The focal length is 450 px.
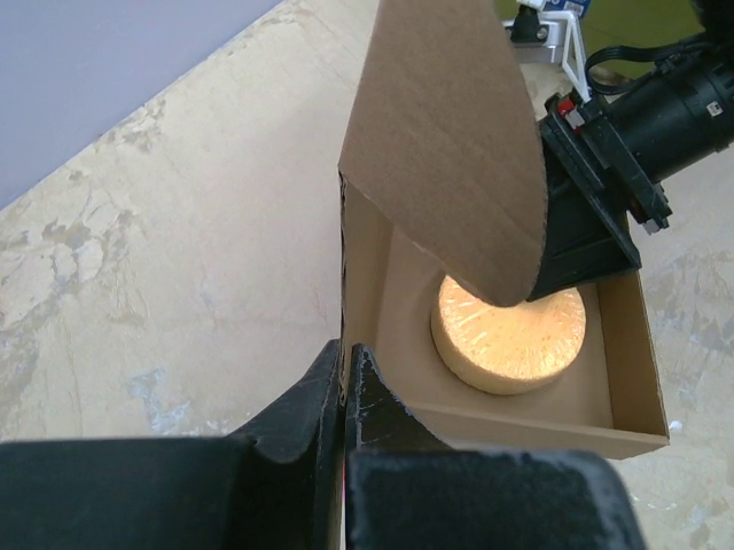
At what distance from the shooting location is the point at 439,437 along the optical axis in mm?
330

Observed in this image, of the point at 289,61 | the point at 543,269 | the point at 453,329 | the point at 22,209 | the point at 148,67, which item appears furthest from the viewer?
the point at 289,61

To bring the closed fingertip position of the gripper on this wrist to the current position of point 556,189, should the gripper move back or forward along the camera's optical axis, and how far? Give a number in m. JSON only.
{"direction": "forward", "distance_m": 0.100}

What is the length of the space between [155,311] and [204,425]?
0.11 m

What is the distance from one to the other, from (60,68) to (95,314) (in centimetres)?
23.1

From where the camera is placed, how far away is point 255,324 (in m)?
0.38

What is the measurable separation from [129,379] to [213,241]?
13.7 centimetres

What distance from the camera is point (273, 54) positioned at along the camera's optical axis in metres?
0.52

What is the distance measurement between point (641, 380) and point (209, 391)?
0.32m

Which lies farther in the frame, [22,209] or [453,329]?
[22,209]

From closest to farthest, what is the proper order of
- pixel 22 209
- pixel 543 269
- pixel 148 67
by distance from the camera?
1. pixel 543 269
2. pixel 22 209
3. pixel 148 67

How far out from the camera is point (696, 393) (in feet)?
1.13

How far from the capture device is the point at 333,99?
48.6cm

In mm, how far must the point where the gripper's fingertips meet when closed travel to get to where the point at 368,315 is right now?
188

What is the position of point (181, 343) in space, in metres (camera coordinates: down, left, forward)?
(0.054, 0.160, 0.369)

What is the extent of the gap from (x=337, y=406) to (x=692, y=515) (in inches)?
13.53

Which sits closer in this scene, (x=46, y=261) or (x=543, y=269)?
(x=543, y=269)

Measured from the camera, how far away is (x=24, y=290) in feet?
1.29

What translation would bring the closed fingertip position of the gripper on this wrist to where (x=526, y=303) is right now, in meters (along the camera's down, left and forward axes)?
(-0.007, -0.116, 0.167)

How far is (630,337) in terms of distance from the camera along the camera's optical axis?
322mm

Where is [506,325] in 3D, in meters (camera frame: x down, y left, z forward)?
(0.033, -0.091, 0.309)

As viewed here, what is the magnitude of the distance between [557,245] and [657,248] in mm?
196

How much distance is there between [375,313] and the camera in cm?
34.9

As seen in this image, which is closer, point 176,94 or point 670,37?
point 670,37

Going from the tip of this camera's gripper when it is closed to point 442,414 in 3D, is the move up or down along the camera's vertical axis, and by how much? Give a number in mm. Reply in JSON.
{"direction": "down", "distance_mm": 65}

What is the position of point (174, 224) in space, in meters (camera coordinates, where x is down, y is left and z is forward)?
(-0.052, 0.188, 0.420)

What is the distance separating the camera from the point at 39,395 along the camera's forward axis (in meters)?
0.35
